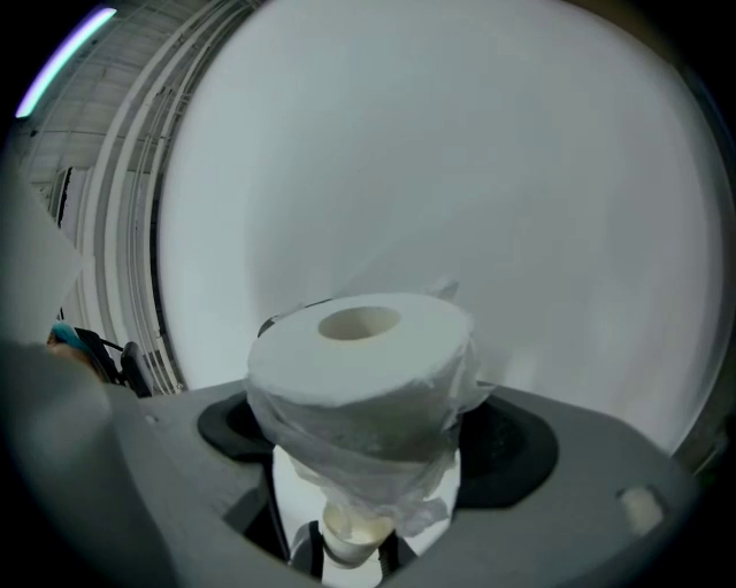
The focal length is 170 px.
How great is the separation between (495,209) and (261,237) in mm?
307

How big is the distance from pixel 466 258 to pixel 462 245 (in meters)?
0.014

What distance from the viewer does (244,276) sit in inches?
10.63

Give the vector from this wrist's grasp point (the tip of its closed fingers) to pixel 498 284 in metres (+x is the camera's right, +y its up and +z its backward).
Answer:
(0.130, 0.062, -0.038)

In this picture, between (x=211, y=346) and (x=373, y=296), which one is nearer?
(x=373, y=296)

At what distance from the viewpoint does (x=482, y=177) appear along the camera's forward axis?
134 millimetres

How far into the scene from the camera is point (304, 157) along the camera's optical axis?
0.640 feet

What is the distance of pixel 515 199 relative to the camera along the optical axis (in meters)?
0.126

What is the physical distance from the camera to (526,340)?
139 millimetres

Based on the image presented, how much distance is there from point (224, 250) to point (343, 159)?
0.962ft

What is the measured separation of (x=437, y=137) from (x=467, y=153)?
0.036 m

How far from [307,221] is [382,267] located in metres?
0.116

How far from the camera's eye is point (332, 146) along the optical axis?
17.9 centimetres

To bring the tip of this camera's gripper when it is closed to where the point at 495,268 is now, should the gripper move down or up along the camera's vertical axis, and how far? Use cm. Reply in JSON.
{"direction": "up", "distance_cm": 7.7}

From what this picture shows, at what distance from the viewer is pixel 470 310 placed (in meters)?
0.156

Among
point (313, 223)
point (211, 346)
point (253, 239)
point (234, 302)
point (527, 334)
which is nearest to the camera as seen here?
point (527, 334)

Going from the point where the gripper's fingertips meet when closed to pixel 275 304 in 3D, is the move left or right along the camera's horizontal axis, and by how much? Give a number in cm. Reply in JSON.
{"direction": "left", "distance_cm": 13.8}

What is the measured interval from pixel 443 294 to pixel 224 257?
1.296 feet

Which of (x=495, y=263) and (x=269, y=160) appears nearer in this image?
(x=495, y=263)

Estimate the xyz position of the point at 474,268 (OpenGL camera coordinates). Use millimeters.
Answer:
(100, 24, -151)

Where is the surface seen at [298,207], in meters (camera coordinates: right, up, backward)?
(-0.095, 0.115, -0.208)

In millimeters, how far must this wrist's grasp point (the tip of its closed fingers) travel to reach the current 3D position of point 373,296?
94

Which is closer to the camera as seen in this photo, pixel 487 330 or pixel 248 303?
pixel 487 330

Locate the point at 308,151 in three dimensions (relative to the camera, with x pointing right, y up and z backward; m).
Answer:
(-0.083, 0.195, -0.191)

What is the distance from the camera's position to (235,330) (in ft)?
1.024

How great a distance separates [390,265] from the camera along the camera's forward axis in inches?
7.02

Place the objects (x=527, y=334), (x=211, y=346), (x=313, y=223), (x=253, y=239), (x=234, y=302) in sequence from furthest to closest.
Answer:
(x=211, y=346), (x=234, y=302), (x=253, y=239), (x=313, y=223), (x=527, y=334)
